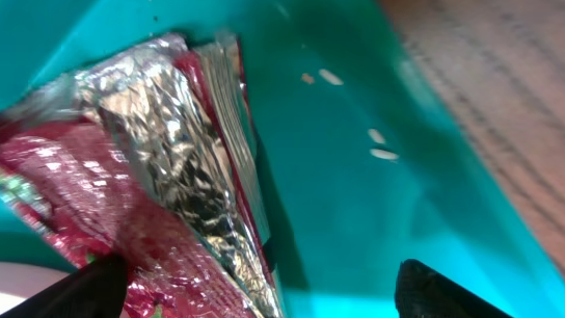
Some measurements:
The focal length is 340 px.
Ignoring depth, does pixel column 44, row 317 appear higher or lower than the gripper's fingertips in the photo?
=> lower
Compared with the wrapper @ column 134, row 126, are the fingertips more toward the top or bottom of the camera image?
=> bottom
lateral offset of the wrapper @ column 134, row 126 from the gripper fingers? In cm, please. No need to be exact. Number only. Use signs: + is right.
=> -3
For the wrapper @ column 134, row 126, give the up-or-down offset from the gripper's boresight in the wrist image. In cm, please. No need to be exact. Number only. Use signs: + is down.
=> -4
